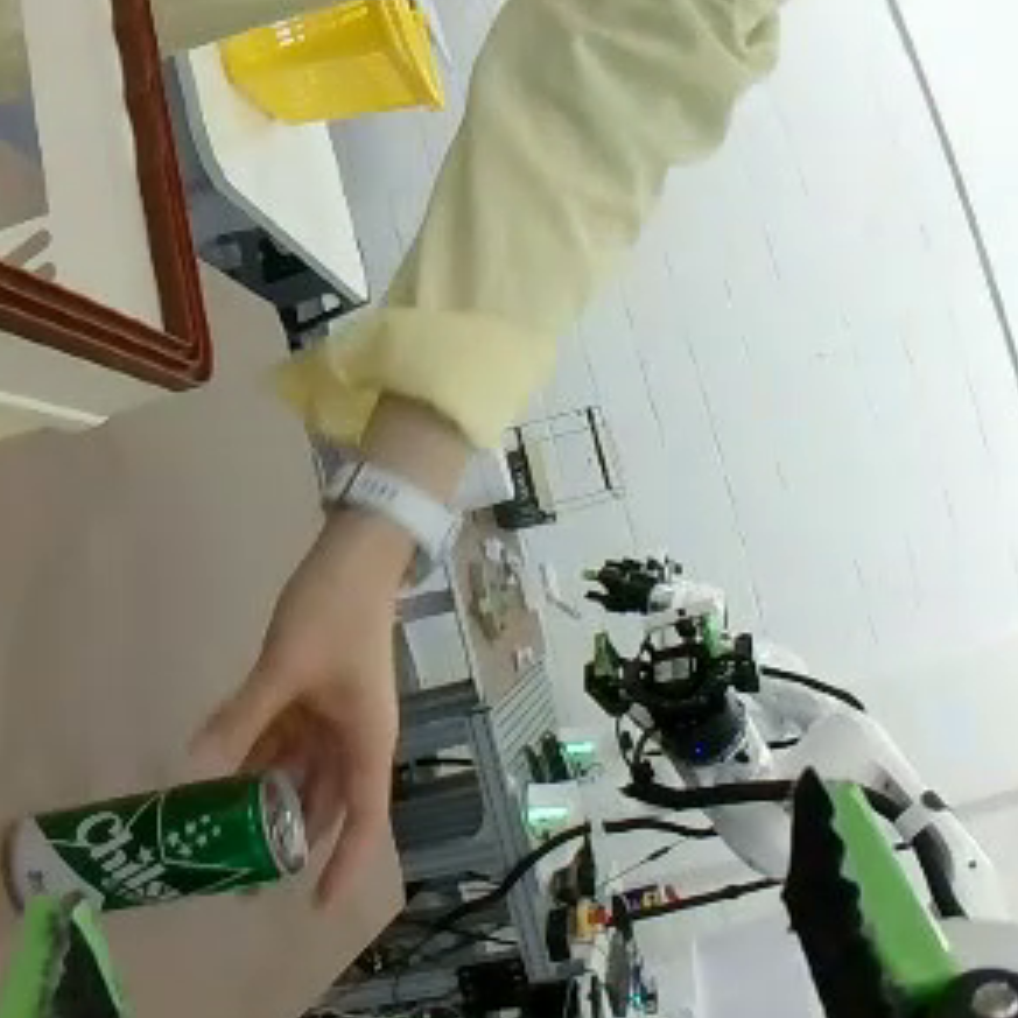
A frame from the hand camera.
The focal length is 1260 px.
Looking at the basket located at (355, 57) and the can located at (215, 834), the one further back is the basket.
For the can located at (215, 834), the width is 2.0 inches.
